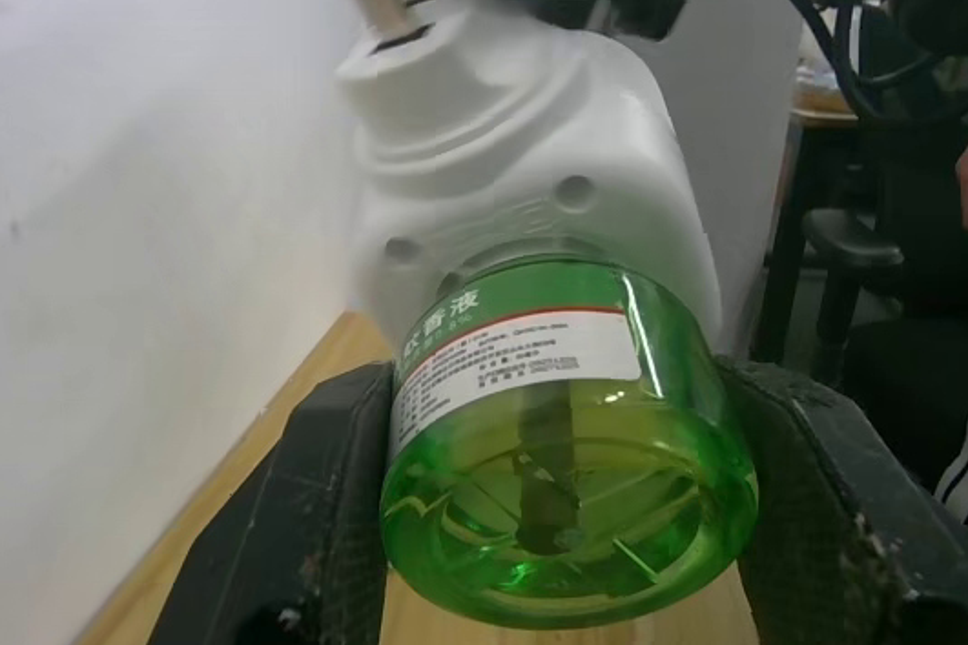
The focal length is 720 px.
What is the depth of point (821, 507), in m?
0.07
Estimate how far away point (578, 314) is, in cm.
7.7
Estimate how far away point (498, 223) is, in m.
0.09
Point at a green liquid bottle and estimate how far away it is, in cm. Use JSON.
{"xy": [573, 483], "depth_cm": 7.2}
